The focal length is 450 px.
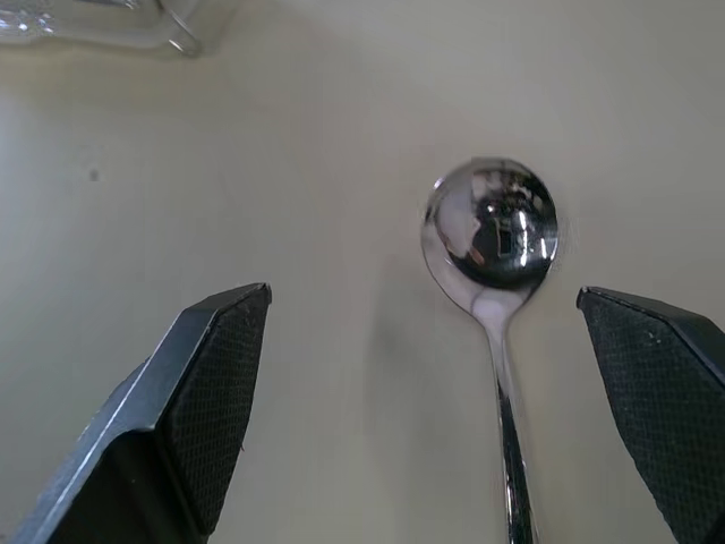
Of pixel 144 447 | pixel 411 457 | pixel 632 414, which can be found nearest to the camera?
pixel 144 447

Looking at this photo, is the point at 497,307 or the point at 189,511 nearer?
the point at 189,511

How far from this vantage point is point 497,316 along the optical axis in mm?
143

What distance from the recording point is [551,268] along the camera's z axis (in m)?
0.148

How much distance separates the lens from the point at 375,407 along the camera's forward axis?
135 mm

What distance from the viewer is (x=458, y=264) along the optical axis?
15.0 cm

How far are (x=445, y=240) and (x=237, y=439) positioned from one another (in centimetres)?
9.9

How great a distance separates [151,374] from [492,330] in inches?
4.21

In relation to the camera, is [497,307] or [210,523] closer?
[210,523]

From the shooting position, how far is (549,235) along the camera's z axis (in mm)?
150

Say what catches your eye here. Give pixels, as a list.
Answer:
- metal spoon (496, 244)

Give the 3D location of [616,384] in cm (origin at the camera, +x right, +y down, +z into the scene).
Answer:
(5.1, 2.2, 8.8)

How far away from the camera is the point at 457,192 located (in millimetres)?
157

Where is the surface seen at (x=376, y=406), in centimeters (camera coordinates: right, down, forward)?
(0.6, 4.1, 13.5)

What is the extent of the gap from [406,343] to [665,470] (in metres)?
0.081

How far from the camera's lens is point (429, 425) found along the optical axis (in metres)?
0.131

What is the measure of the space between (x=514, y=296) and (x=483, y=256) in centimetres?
1.6

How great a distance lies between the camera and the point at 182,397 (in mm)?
61
